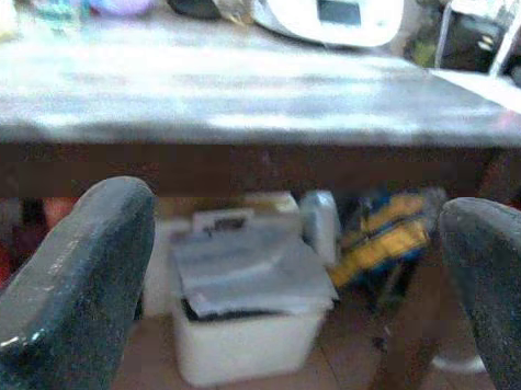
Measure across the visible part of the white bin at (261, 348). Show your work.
Real size ≈ 28.9 cm
Opposite edges: (177, 342), (308, 352)
Size in the image = sqrt((308 - 177)^2 + (352 - 342)^2) = 131 px
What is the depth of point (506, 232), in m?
0.081
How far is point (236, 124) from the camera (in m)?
0.427
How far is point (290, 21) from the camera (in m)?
0.790
